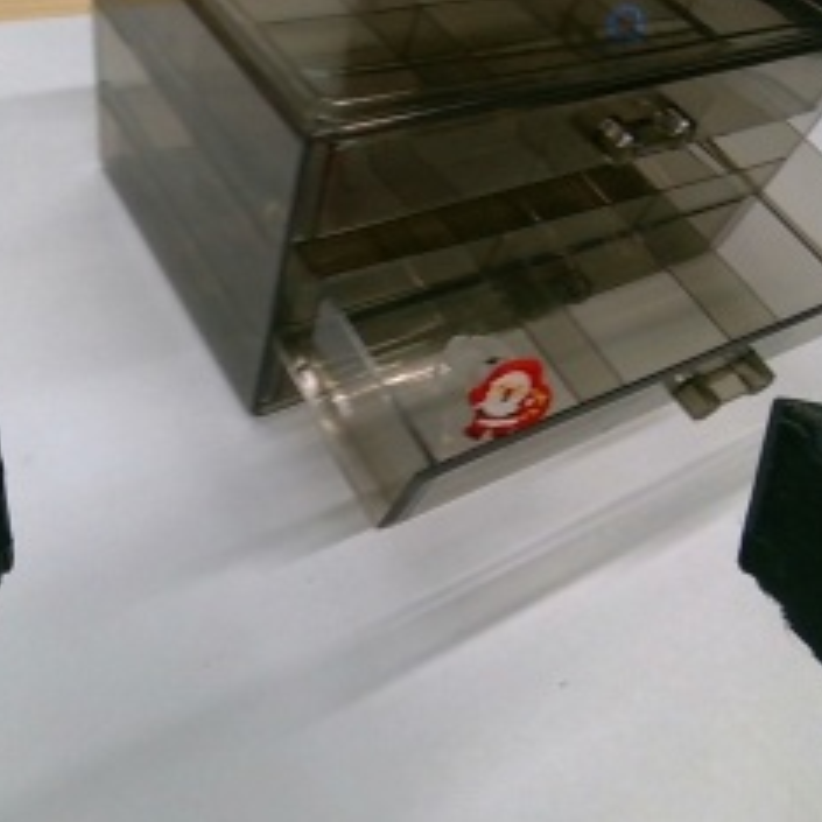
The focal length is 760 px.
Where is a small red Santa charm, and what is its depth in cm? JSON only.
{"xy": [512, 393], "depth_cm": 20.1}
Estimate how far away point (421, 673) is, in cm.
20.3
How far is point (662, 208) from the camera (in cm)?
27.6
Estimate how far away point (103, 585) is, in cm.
20.3
